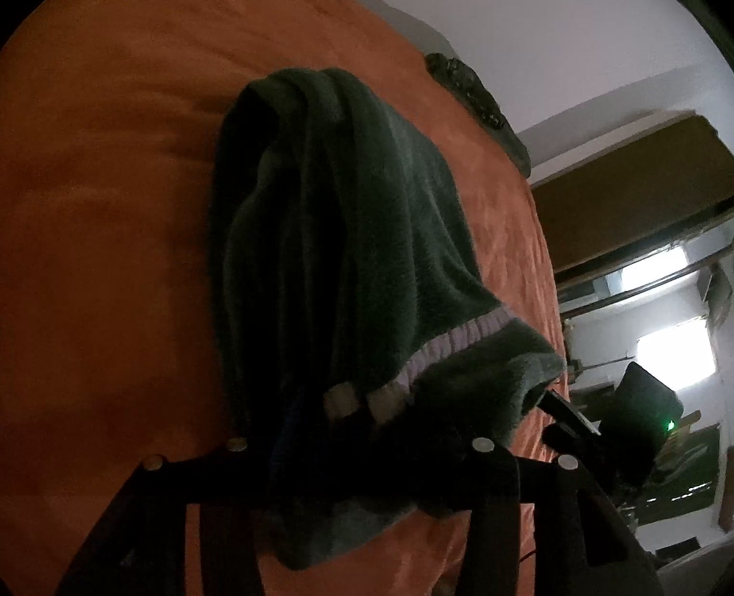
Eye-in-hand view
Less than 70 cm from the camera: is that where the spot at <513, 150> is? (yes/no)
No.
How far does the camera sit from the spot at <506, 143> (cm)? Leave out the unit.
94.0
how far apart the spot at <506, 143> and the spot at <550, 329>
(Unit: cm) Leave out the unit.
72.3
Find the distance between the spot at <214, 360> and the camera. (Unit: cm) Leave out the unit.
17.5
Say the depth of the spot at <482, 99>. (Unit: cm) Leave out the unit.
82.8
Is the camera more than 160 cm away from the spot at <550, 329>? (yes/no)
No.
